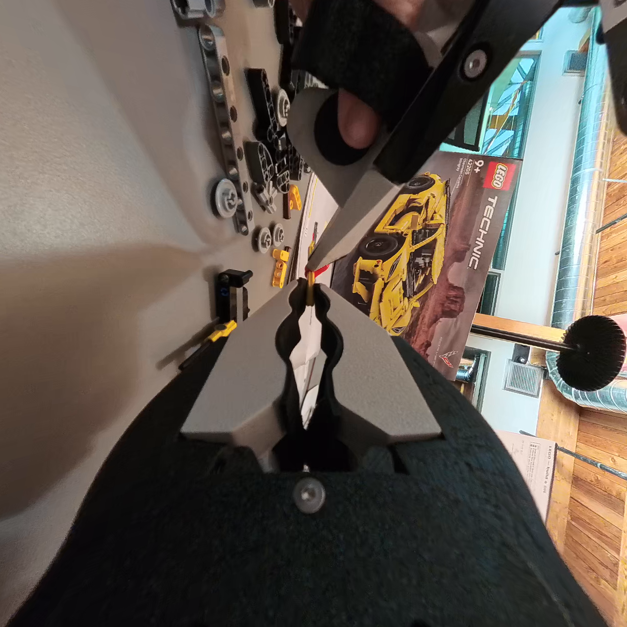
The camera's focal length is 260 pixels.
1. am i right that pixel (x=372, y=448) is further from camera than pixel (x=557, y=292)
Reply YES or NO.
NO.
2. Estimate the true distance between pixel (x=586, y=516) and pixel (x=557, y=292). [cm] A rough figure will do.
Approximately 245 cm.
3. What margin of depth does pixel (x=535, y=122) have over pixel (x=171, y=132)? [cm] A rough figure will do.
Approximately 391 cm.
